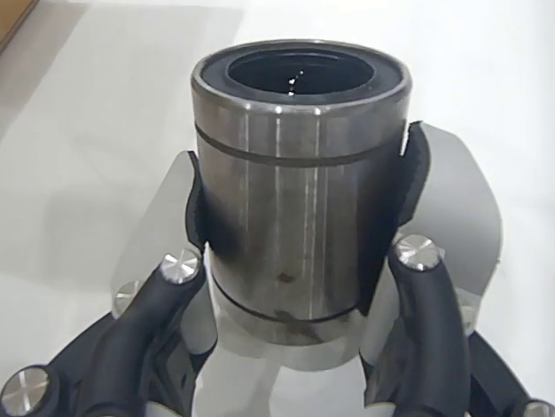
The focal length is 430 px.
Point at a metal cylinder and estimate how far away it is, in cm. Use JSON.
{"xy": [298, 124], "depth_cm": 8.6}
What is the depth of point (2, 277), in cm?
16.4
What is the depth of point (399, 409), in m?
0.062
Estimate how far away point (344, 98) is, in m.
0.088
